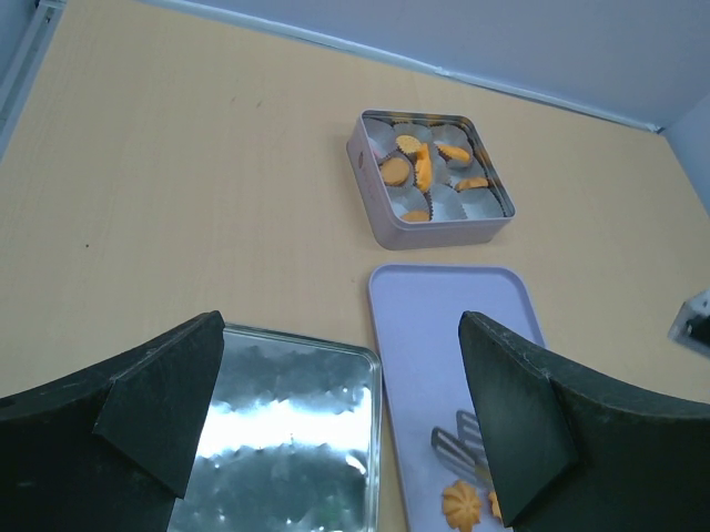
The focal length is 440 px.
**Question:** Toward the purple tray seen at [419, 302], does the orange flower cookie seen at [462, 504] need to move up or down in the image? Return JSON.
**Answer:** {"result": "up"}

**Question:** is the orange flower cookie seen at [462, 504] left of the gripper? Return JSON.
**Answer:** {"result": false}

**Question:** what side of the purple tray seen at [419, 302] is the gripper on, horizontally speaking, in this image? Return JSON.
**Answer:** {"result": "left"}

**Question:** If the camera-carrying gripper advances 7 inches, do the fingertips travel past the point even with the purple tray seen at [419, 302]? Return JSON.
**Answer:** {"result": false}

